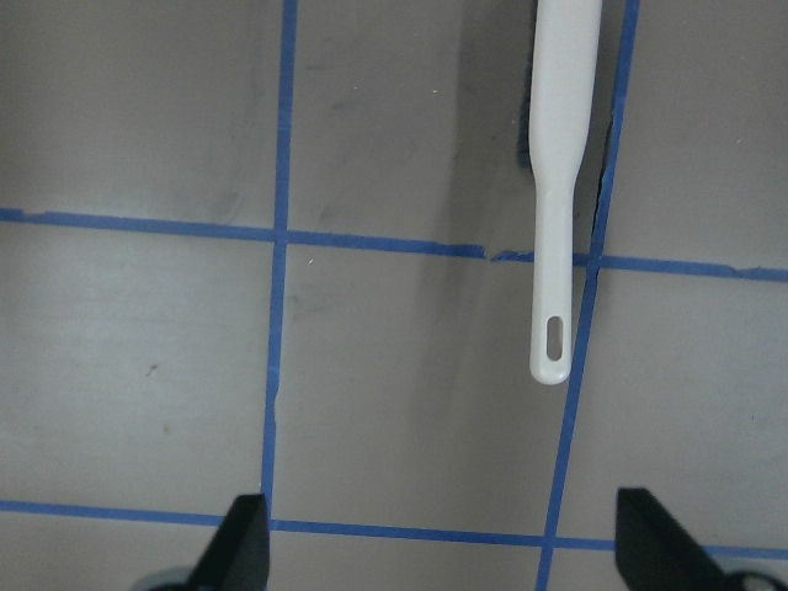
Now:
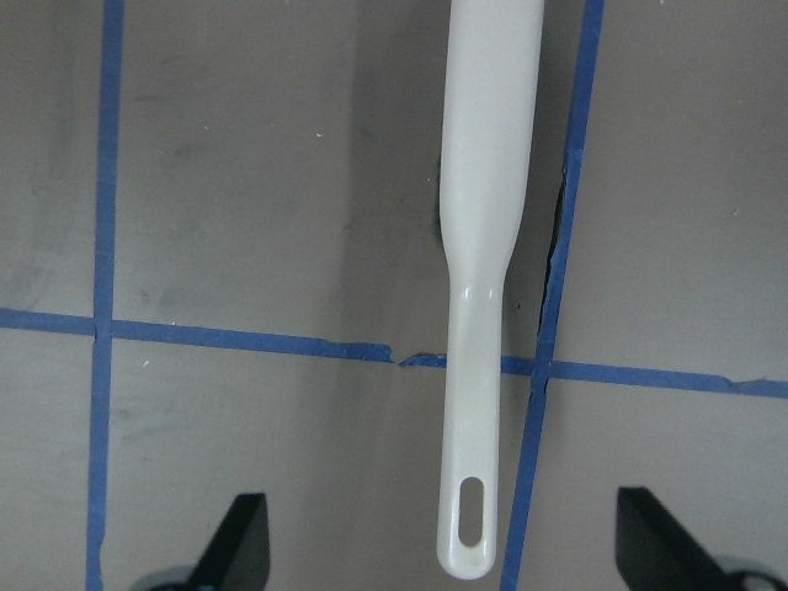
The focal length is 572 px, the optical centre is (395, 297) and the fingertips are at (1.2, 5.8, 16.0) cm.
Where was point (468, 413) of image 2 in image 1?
[552, 274]
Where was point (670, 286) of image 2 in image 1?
[690, 198]
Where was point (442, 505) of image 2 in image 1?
[534, 335]
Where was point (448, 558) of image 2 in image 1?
[539, 369]
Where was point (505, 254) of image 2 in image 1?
[575, 169]
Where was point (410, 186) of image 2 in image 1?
[500, 127]
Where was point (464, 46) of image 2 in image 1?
[549, 25]
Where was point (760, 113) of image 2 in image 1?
[757, 66]
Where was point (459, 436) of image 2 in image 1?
[546, 289]
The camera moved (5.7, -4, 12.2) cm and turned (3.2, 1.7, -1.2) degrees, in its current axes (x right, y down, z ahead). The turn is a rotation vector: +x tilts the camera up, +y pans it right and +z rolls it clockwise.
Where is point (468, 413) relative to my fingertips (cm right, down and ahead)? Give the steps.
Same point in image 1: (552, 274)
Lens distortion: small
Without the rotation = (552, 274) rotated by (-3.2, -1.7, 1.2) degrees = (534, 309)
Parallax in y = 309 − 413 = -104 px
Pixels from centre = 309 − 297 = 12 px
Depth = (focal length × move down − pixels from centre × move ahead) / parallax = (572 × (-4) − 12 × 12.2) / (-104) = (-2288 − 146.4) / (-104) = -2434.4 / (-104) = 23.4 cm
Right of the camera = (x − centre x) × depth / focal length = (468 − 395) × 23.4 / 572 = 3.0 cm
Down from the camera = (y − centre y) × depth / focal length = (413 − 297) × 23.4 / 572 = 4.7 cm
From the fingertips = (right, down, depth) − fingertips = (3.0, 4.7, 23.4) − (1.2, 5.8, 16.0) = (1.8, -1.1, 7.4) cm
If I closed now, would that point be between the fingertips? no
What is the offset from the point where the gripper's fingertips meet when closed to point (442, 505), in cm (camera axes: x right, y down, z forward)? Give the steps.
Same point in image 1: (534, 335)
Lens distortion: small
Without the rotation = (534, 335) rotated by (-3.2, -1.7, 1.2) degrees = (516, 370)
Parallax in y = 370 − 505 = -135 px
Pixels from centre = 370 − 297 = 73 px
Depth = (focal length × move down − pixels from centre × move ahead) / parallax = (572 × (-4) − 73 × 12.2) / (-135) = (-2288 − 890.6) / (-135) = -3178.6 / (-135) = 23.5 cm
Right of the camera = (x − centre x) × depth / focal length = (442 − 395) × 23.5 / 572 = 1.9 cm
Down from the camera = (y − centre y) × depth / focal length = (505 − 297) × 23.5 / 572 = 8.5 cm
From the fingertips = (right, down, depth) − fingertips = (1.9, 8.5, 23.5) − (1.2, 5.8, 16.0) = (0.7, 2.7, 7.5) cm
If I closed now, would that point be between the fingertips? no
